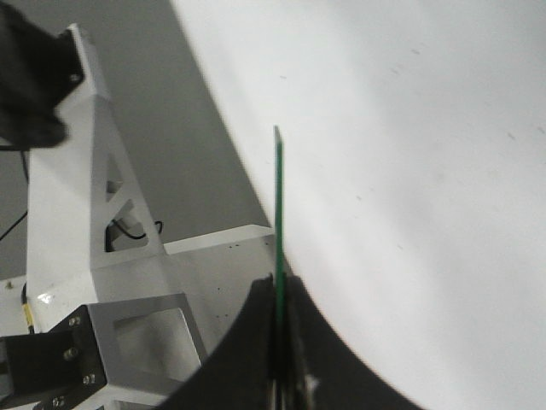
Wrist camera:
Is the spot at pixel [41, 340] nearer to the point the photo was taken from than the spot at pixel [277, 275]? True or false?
false
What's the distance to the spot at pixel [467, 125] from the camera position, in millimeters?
~246 millimetres
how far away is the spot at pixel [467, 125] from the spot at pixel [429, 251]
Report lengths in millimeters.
~76 millimetres
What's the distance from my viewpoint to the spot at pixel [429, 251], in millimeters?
~242 millimetres
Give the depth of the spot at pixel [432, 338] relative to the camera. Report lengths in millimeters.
~232 millimetres
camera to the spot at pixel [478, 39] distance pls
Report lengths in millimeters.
~254 millimetres
